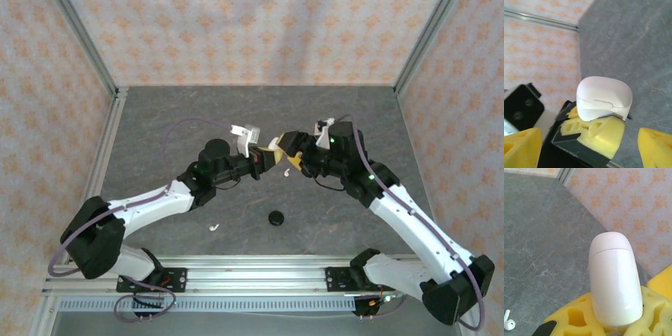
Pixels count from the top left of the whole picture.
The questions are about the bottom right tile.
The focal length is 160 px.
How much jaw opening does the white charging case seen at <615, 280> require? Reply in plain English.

About 2.1 cm across.

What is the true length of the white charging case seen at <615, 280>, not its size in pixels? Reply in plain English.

Probably 3.9 cm.

